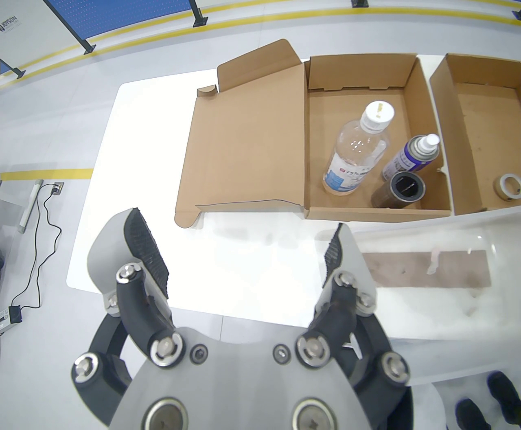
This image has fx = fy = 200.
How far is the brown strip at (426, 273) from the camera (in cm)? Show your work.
Real size ≈ 5.9 cm
Edges: (426, 287), (427, 252)
Size in pixels = √((427 − 426)² + (287 − 252)²) = 35 px
Distance from the camera = focal length × real size / size in pixels = 200 × 5.9 / 35 = 33.7 cm
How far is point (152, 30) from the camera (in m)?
1.947
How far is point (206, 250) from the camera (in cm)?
39.9
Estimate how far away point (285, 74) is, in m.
0.395
